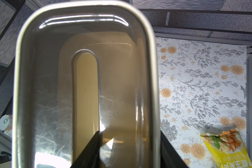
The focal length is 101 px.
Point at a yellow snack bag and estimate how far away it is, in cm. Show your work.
Pixel: (225, 148)
Edges: (213, 157), (244, 143)
Apparent span = √((244 − 213)² + (157 − 143)²) = 34 px
Real span ≈ 10.4 cm
Depth = focal length × real span / apparent span = 101 × 10.4 / 34 = 30.9 cm
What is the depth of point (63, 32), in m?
0.09
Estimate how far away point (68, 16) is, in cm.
8.1
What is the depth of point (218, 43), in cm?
46.3
